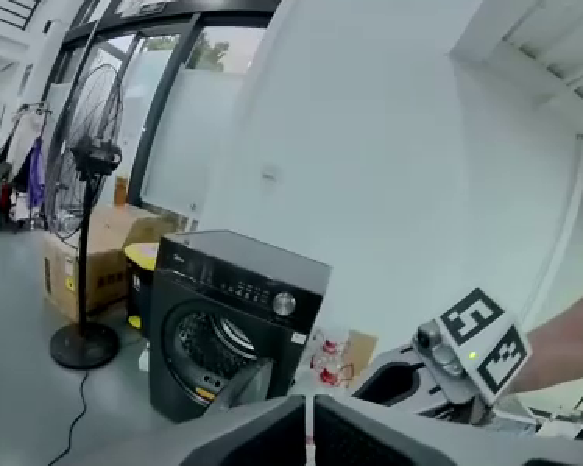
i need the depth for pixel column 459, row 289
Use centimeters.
118.5
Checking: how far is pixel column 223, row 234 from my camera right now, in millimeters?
1080
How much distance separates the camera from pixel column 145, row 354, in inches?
42.9
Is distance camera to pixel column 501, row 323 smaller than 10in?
Yes.
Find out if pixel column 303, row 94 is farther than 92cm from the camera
Yes.
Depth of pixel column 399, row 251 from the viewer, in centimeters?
126.3
